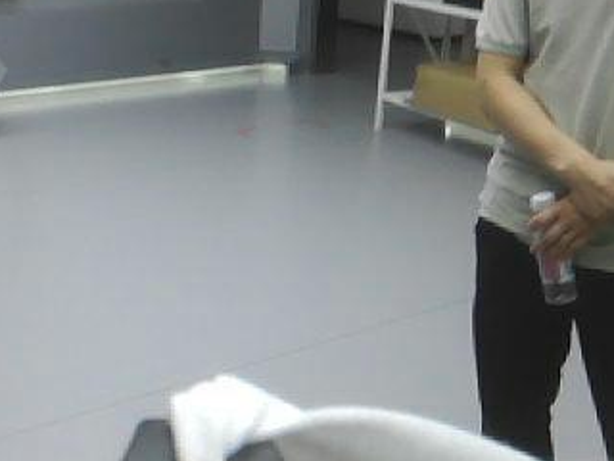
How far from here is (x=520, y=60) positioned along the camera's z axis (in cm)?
144.7

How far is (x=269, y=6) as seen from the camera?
539.5 cm

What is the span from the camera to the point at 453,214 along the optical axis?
3.730 meters

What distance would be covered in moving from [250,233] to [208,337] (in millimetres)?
800

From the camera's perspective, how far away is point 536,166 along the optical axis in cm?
143.8

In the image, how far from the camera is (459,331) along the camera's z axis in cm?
281.0

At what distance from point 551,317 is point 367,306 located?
138.7 centimetres

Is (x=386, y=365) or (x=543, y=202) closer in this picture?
(x=543, y=202)

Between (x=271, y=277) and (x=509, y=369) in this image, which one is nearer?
(x=509, y=369)

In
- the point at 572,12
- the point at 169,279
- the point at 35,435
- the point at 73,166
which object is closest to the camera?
the point at 572,12

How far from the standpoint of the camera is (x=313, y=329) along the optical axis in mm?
2724

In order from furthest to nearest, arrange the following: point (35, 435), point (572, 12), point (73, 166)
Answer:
point (73, 166)
point (35, 435)
point (572, 12)

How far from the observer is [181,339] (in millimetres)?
2608

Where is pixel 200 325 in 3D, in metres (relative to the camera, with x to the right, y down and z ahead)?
(-0.303, 0.272, 2.691)

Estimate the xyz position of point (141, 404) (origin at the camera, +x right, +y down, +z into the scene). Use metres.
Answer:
(-0.403, 0.424, 2.278)

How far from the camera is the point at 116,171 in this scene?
12.816 feet

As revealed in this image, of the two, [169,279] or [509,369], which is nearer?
[509,369]

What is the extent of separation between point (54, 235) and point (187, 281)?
585 millimetres

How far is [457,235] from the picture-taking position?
351.9 cm

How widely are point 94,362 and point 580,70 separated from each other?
152.6 centimetres

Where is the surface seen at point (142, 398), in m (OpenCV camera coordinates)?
(-0.403, 0.415, 2.306)

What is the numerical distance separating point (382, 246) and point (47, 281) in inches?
46.19

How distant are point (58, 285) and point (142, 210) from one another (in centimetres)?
71.4
